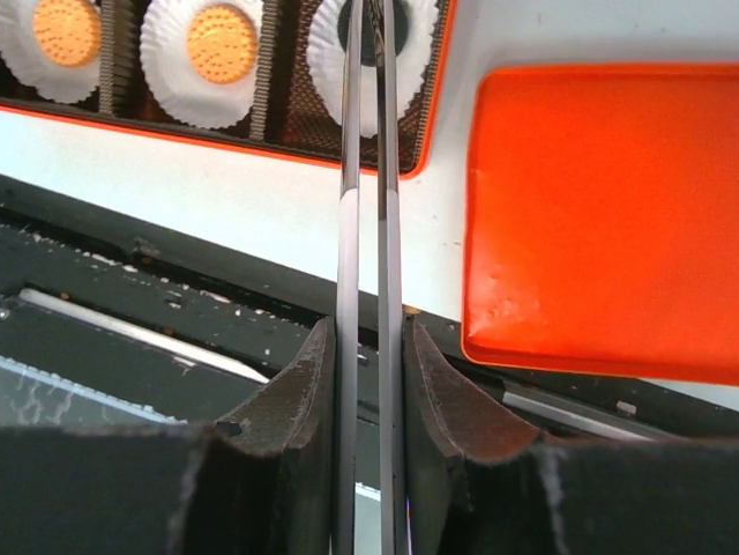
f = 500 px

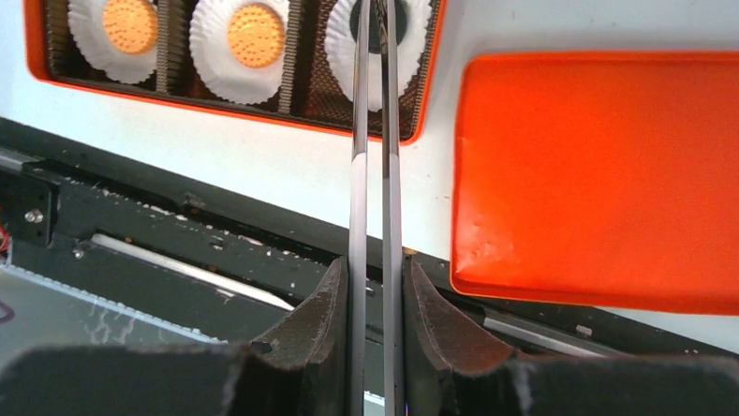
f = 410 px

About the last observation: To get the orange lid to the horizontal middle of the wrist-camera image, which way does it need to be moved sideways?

left

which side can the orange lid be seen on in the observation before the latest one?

right

